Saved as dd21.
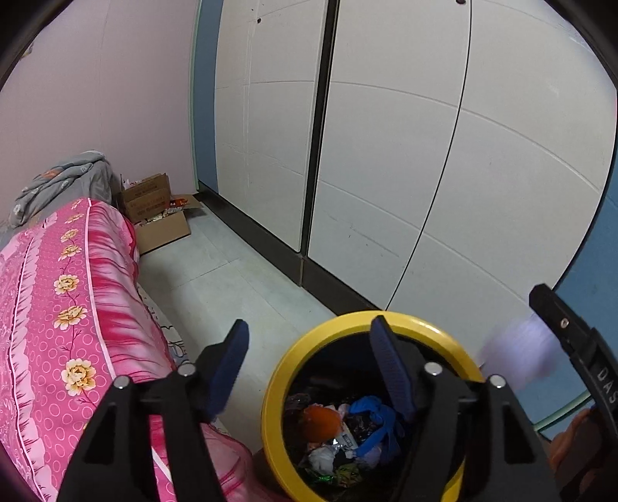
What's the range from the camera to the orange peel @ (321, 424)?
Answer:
Roughly 329 millimetres.
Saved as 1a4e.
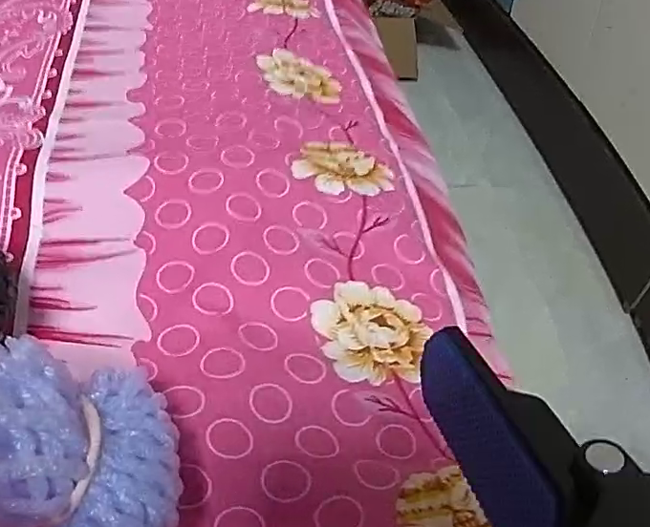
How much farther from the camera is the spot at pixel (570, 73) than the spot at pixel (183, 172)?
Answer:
That's about 857 millimetres.
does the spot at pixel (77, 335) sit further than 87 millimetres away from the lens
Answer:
Yes.
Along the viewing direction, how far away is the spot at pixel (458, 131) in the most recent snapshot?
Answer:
Somewhere near 1295 millimetres.
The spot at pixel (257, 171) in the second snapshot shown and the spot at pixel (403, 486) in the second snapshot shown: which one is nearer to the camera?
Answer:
It's the spot at pixel (403, 486) in the second snapshot shown.
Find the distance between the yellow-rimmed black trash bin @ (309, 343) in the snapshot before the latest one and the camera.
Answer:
254 millimetres or so.
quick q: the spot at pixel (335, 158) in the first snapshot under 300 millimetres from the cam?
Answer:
No.
